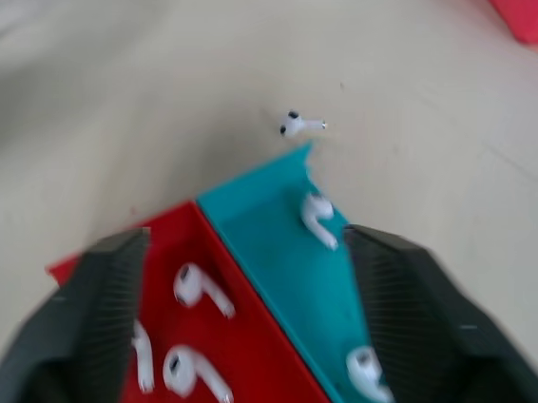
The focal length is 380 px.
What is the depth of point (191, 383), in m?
0.160
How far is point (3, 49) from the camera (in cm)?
32.4
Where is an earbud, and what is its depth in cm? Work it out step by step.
Pixel: (186, 364)
Edge pixels: (164, 359), (233, 399)
Size in pixels = sqrt((233 - 164)^2 + (399 - 359)^2) = 80 px
Physical size ≈ 3.4 cm
Distance = focal length * physical size / size in pixels = 380 * 3.4 / 80 = 16.1 cm
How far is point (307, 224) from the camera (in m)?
0.209
